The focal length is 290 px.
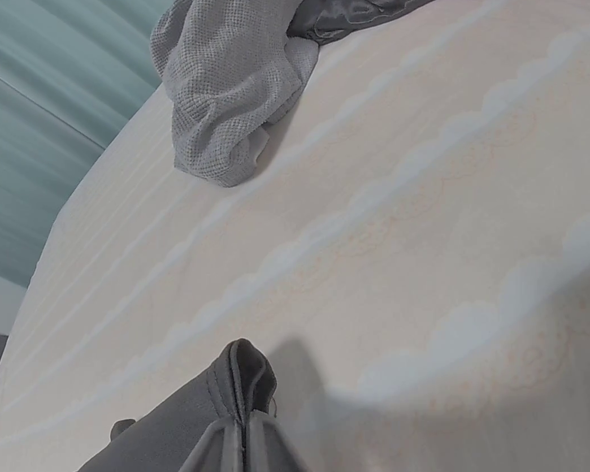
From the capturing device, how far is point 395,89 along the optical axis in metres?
0.178

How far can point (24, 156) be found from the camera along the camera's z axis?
1169 millimetres

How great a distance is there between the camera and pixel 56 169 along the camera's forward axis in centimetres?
129.8

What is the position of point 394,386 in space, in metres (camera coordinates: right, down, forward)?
(0.037, 0.052, 0.095)

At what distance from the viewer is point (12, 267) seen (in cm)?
161.1

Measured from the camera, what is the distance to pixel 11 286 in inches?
65.63

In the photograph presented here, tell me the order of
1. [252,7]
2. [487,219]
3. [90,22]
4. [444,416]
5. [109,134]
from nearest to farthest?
[444,416]
[487,219]
[252,7]
[90,22]
[109,134]

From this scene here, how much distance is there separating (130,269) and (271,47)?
251 mm

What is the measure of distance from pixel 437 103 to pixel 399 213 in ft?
0.241

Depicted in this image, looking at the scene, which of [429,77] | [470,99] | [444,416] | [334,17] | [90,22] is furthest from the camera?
[90,22]

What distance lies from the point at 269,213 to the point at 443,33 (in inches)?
7.01

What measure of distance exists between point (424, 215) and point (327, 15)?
23.8 cm

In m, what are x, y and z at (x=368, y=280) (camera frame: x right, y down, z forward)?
(0.031, 0.018, 0.124)

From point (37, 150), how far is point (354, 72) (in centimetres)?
175.4

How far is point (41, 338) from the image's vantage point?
37.2 centimetres

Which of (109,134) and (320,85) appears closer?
(320,85)

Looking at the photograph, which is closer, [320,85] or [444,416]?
[444,416]

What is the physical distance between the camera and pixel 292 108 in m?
0.240

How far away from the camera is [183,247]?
0.223 m

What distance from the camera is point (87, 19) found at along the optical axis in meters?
0.909

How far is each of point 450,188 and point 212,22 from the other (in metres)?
0.210

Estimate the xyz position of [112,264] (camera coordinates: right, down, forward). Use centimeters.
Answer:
(-21.5, 3.1, 30.4)

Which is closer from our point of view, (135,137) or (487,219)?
(487,219)
